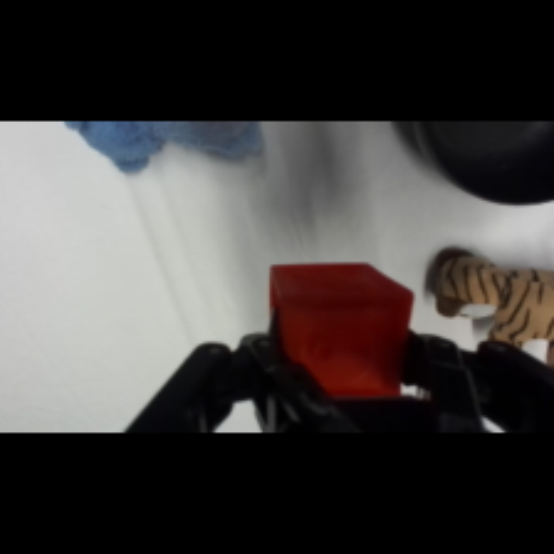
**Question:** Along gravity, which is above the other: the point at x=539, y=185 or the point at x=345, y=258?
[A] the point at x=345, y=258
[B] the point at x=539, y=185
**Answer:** B

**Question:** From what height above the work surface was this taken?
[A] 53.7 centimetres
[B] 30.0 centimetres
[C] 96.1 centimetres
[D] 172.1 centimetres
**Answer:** B

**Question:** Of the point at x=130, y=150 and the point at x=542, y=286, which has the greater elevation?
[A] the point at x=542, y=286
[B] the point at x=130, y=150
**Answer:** A

